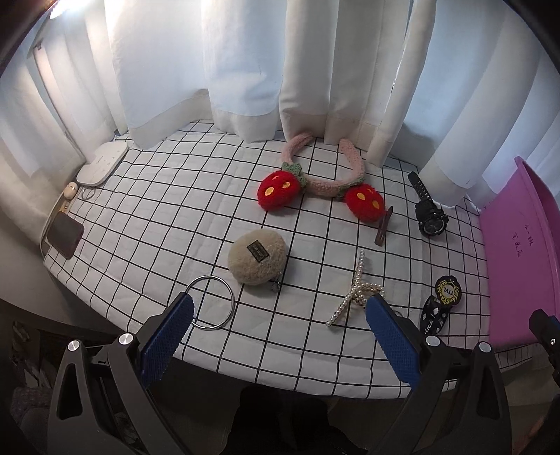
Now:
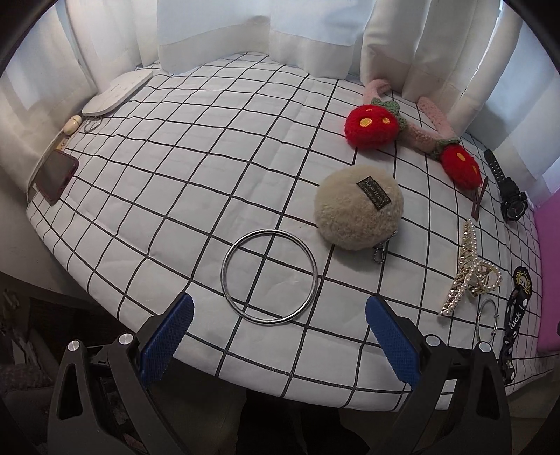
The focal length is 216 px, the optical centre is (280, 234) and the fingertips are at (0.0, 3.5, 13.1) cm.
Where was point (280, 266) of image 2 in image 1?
[213, 296]
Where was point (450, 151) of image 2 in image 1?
[352, 193]
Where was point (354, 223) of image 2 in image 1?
[244, 271]
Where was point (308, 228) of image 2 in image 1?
[229, 273]
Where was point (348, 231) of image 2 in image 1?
[242, 276]
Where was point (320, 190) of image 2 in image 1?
[230, 250]
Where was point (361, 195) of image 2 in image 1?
[248, 254]
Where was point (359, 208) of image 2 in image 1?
[247, 262]
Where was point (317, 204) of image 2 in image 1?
[228, 260]
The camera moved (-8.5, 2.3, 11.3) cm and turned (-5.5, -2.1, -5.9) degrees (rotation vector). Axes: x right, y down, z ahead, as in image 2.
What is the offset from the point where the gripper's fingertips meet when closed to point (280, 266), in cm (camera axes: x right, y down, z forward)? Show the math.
In image 1: (213, 296)
Lens distortion: too large to triangulate
Depth: about 16.3 cm
Right of the camera = (x - centre x) * depth / focal length = (280 - 280) * 16.3 / 216 = 0.0 cm
Down from the camera = (y - centre y) * depth / focal length = (266 - 234) * 16.3 / 216 = 2.4 cm
Offset = (right, down, depth) - fingertips = (0.0, 2.4, 16.3) - (0.0, 3.5, 13.1) = (0.0, -1.1, 3.2) cm
Would the fingertips close on that exact spot? no
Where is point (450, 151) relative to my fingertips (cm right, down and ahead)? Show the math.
In image 1: (352, 193)
Lens distortion: too large to triangulate
Depth: about 19.1 cm
Right of the camera: about 21.2 cm
Down from the camera: about -10.3 cm
Offset = (right, down, depth) - fingertips = (21.2, -10.3, 19.1) - (0.0, 3.5, 13.1) = (21.2, -13.8, 6.0) cm
Would the fingertips close on that exact spot? no
